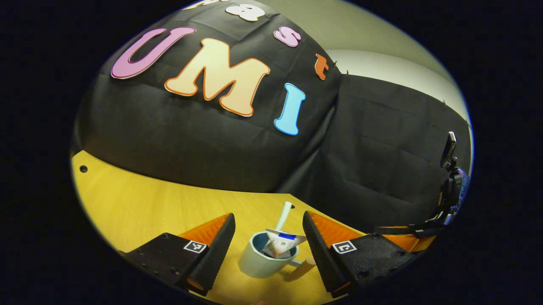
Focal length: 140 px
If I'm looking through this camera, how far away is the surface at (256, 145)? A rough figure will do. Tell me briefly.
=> Around 22 inches.
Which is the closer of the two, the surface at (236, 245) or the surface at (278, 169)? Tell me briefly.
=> The surface at (236, 245) is closer to the camera.
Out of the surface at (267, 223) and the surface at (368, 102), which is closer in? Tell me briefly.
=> The surface at (267, 223), I think.
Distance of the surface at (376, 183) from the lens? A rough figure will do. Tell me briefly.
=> Its depth is about 25 inches.
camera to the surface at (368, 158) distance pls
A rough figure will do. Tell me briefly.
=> It's 27 inches away.
